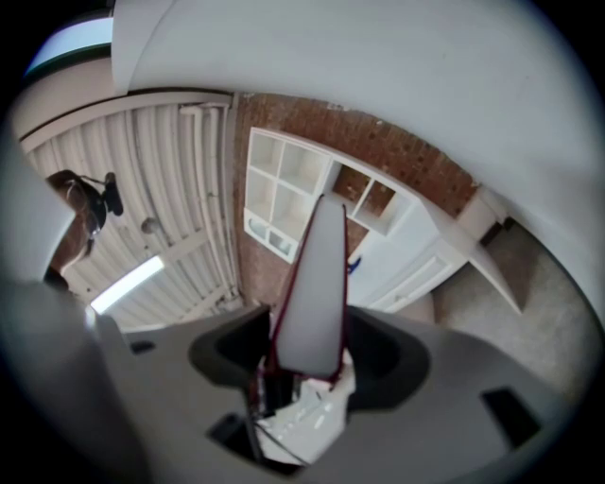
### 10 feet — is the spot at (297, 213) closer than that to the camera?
yep

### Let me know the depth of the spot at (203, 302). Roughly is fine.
roughly 10 feet

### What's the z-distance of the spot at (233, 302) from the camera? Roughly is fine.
roughly 12 feet

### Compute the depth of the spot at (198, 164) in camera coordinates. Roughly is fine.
roughly 4 feet

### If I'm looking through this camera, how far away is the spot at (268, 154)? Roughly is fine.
roughly 3 feet

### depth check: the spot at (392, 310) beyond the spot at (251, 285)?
nope

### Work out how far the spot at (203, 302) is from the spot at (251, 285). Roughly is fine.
roughly 5 feet

